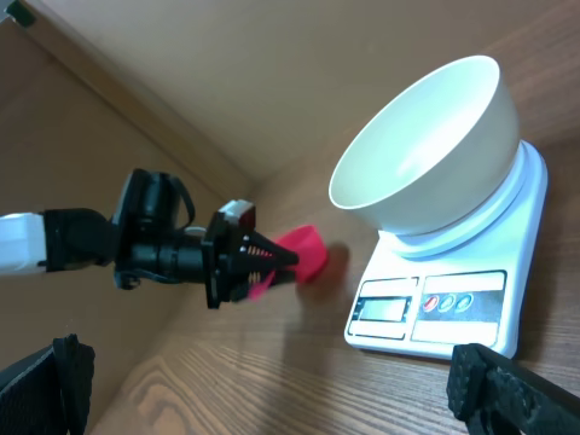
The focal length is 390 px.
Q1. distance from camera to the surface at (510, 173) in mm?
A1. approx. 298mm

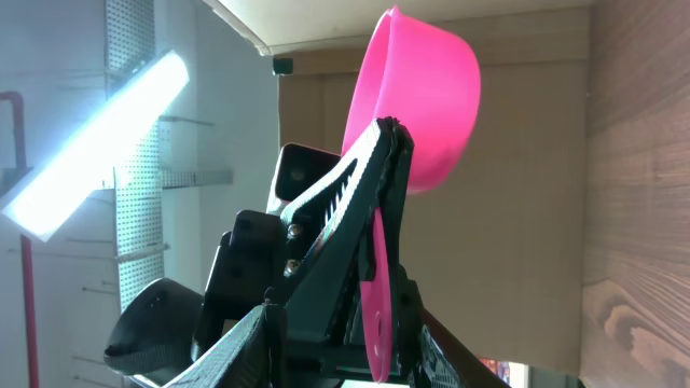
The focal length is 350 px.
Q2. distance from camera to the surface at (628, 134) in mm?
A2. approx. 570mm

